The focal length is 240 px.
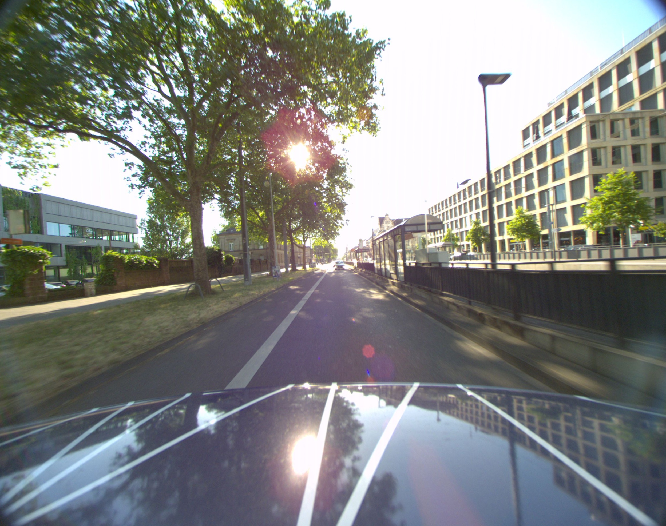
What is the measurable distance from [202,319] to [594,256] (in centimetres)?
2405

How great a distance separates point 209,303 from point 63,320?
455cm

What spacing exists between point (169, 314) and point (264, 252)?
53.0 m

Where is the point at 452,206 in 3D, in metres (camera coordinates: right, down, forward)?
(35.87, -16.90, 72.07)

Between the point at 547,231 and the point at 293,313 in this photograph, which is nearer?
the point at 293,313

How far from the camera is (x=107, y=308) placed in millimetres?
10732

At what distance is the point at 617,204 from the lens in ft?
77.3

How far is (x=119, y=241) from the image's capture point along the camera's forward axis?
56.3m

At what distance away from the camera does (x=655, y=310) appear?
85.8 inches

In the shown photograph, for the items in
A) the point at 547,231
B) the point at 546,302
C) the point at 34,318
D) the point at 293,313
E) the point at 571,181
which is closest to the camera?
the point at 546,302

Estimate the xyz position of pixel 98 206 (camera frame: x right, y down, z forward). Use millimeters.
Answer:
(-49598, -12006, 51866)

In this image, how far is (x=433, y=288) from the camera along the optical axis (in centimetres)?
736

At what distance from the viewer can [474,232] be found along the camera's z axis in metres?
49.1

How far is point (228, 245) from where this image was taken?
197 feet

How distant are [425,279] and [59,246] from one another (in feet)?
212

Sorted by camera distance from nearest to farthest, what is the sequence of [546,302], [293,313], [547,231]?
[546,302] < [293,313] < [547,231]

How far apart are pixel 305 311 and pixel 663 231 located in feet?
138

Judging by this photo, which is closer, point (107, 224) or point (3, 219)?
point (3, 219)

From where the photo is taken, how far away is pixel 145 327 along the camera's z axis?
654 cm

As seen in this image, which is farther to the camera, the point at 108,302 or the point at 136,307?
the point at 108,302

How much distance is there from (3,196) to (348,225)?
52798 mm

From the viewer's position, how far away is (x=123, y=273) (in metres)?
17.5

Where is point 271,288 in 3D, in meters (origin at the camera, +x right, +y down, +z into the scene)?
(-3.57, 1.47, 14.23)
